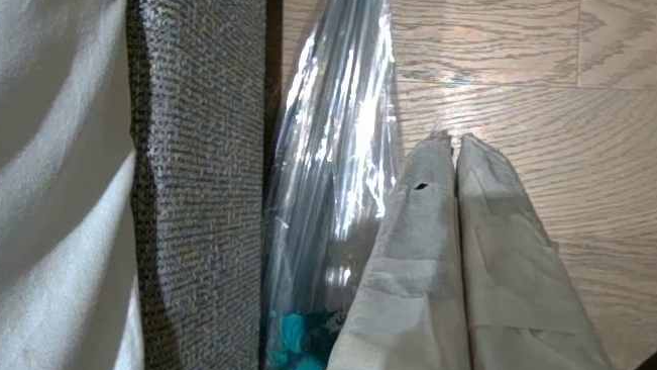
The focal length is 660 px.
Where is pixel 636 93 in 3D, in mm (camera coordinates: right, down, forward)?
(273, -82, 557)

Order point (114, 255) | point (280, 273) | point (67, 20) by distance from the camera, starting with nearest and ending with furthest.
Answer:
point (67, 20), point (114, 255), point (280, 273)

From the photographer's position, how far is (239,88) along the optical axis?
1.334 feet

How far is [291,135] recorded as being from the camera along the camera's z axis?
566mm

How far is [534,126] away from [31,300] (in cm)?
46.6

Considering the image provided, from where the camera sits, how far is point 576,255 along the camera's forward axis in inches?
22.50

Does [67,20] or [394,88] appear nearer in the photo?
[67,20]

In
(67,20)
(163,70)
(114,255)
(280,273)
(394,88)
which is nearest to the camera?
(67,20)

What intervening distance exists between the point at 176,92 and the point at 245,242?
6.06 inches

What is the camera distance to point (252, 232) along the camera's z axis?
1.485ft

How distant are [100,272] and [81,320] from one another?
2.0cm

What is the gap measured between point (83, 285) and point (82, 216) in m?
0.024

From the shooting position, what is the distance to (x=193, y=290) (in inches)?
12.91

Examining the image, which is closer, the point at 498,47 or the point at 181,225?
the point at 181,225

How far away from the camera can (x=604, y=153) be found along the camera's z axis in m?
0.563

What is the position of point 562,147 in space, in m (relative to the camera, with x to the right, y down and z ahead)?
(0.209, -0.034, 0.568)

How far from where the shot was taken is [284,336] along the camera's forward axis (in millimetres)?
517

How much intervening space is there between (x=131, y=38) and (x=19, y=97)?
0.093m

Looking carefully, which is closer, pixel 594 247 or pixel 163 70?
pixel 163 70

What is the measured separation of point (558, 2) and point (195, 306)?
421 mm

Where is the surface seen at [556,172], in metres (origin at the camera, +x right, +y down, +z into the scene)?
(0.204, -0.011, 0.570)

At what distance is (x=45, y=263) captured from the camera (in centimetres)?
21.1

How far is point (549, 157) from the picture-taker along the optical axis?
570 mm
